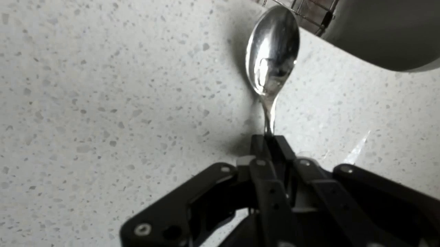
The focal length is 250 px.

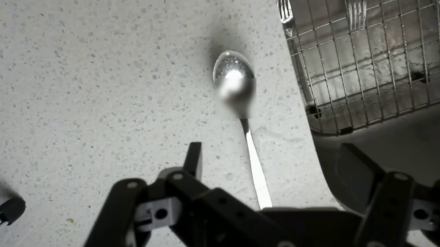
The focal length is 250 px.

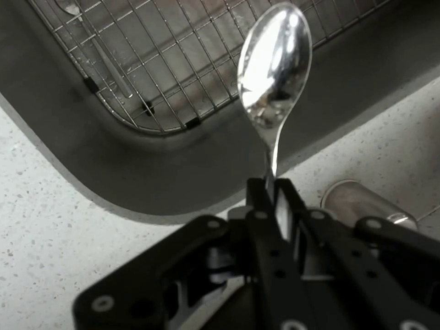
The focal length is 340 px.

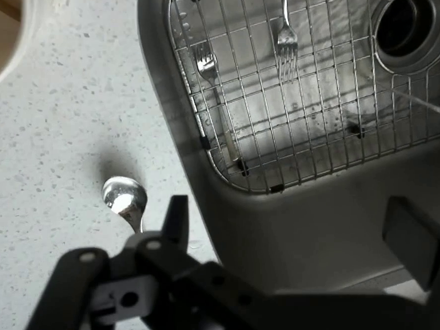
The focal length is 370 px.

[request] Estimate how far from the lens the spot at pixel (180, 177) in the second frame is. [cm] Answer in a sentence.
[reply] The camera is 11.4 centimetres from the spot at pixel (180, 177) in the second frame.
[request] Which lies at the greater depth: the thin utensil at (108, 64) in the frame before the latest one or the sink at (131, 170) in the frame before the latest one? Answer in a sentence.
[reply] The thin utensil is more distant.
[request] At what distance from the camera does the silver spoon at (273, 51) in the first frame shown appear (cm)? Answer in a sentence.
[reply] I'd say 15.2 centimetres.
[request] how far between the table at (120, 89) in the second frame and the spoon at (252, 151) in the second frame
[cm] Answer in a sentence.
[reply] They're about 12.6 centimetres apart.
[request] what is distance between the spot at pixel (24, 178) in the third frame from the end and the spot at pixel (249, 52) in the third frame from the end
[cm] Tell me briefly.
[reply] approx 23.7 centimetres
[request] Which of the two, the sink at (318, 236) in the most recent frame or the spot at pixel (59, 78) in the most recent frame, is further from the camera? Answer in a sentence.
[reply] The farther one is the sink at (318, 236) in the most recent frame.
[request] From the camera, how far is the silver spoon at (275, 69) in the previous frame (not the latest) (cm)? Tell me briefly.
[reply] 15.5 centimetres or so.
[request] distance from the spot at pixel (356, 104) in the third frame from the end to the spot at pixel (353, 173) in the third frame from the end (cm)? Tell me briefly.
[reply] 35.3 centimetres or so.
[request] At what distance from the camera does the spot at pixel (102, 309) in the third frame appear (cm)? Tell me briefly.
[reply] Looks like 8.1 centimetres.
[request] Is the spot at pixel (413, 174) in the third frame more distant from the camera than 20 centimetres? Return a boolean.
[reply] true
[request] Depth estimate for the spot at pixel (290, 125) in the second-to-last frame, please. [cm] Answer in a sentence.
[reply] The spot at pixel (290, 125) in the second-to-last frame sits about 36.8 centimetres away.
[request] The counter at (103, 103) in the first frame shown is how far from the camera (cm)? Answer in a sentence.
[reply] It's 14.5 centimetres away.
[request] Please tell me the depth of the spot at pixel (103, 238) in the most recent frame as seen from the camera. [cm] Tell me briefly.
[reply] 31.2 centimetres from the camera.
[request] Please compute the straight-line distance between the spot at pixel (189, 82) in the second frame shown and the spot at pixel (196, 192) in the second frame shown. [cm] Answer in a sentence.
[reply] I'd say 13.0 centimetres.
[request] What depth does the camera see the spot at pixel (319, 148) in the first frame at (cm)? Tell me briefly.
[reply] Looks like 18.4 centimetres.
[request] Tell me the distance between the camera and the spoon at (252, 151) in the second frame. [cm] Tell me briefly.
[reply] About 22.7 centimetres from the camera.
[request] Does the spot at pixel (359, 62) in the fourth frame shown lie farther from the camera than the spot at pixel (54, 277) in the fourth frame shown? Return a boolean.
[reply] true
